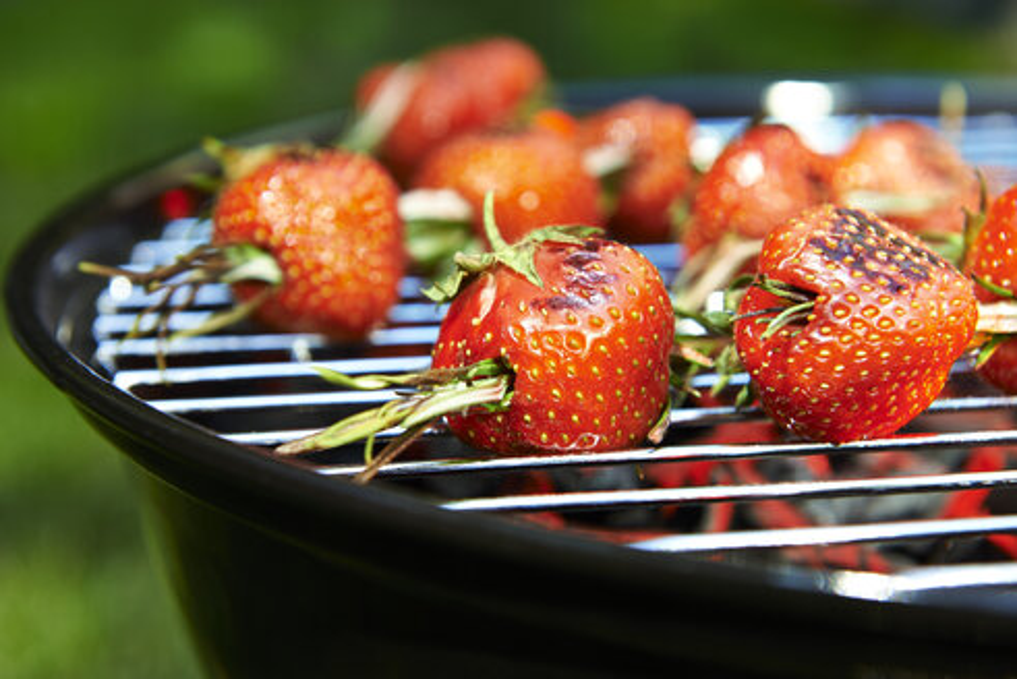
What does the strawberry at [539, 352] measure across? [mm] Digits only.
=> 40
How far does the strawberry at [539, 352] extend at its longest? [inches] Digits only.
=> 2.5
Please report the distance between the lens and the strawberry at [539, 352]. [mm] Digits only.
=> 273
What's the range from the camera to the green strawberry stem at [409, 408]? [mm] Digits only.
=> 269
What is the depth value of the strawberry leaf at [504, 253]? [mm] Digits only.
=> 281
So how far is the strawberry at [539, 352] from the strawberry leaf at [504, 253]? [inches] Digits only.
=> 0.7
